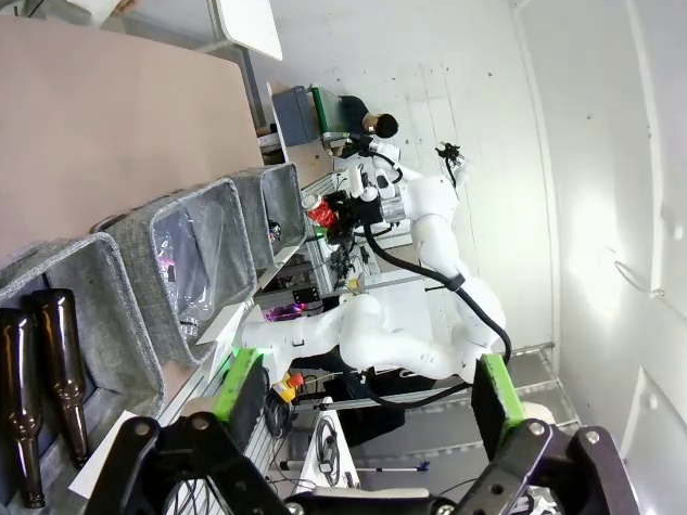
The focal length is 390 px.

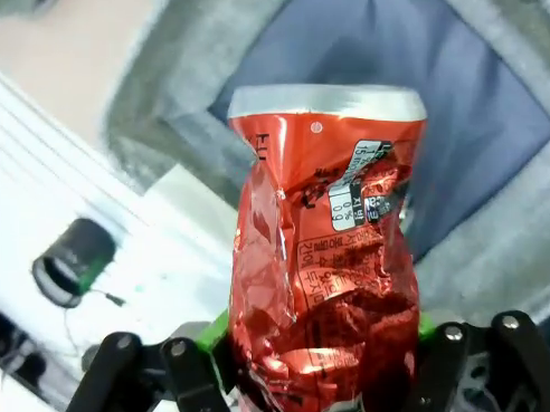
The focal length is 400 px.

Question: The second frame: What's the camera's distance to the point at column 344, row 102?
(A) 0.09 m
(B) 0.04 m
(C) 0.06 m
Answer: A

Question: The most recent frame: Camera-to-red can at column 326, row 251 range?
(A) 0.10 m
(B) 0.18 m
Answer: A

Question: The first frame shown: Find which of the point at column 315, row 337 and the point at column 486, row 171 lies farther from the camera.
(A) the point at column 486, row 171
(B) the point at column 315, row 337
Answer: A

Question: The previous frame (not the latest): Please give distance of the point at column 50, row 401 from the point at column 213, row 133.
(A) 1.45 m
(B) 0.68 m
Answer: B

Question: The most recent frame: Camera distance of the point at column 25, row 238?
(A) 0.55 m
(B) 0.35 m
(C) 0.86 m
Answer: A

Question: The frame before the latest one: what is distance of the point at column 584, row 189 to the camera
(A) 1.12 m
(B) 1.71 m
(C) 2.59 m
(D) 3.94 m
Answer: C

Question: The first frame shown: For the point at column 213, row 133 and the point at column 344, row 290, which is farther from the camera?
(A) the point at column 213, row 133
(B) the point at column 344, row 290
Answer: B

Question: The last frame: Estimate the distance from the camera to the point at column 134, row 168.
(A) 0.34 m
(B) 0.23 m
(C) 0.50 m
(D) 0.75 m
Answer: B

